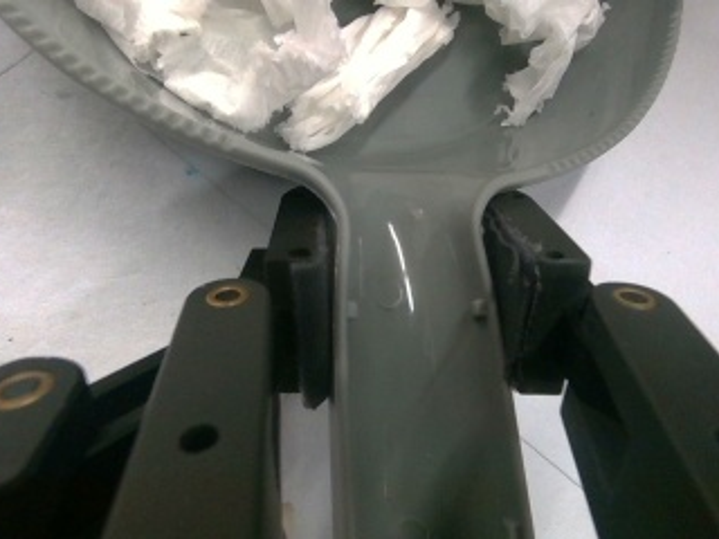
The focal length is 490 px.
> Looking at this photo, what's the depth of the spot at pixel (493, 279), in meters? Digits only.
0.091
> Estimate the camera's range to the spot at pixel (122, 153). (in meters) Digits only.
0.110
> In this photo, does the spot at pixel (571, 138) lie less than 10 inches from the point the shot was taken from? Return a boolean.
True
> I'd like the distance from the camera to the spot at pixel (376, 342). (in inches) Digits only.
3.4
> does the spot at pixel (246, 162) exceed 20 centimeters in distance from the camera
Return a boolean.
False
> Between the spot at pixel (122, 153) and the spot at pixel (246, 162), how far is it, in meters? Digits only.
0.036
